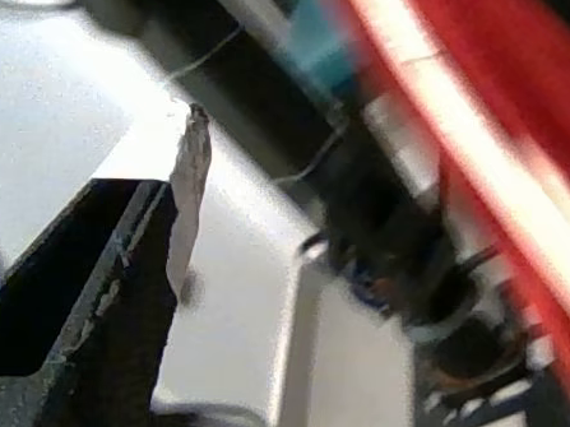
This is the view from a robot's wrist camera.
How much farther from the viewer is point (469, 289) than point (209, 35) in metres? -> 0.142
How much farther from the viewer is point (469, 385) than point (369, 180) in metres? -> 0.102
Give the depth of point (342, 207) relative to the camera. Report lengths in metres. -> 0.576
distance camera point (534, 375)
Report lengths in metres. -> 0.660
Camera distance of point (452, 311) in metres? -> 0.641
How far from point (534, 375) is point (369, 180) in metres? -> 0.230
In the actual world, point (452, 311) is how far from point (209, 35) in metres? -> 0.292
